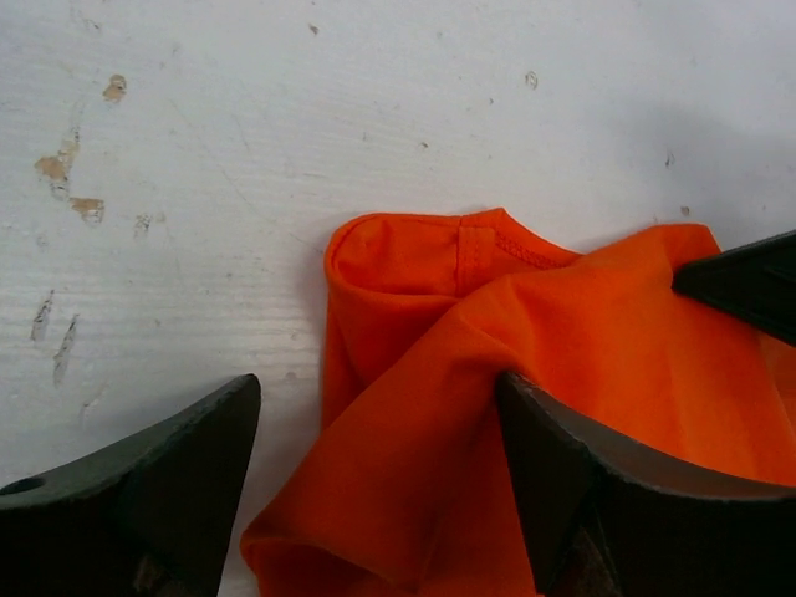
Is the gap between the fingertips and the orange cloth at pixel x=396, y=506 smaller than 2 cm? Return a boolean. false
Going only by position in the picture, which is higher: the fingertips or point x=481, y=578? the fingertips
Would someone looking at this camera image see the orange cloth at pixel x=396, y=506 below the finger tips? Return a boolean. true
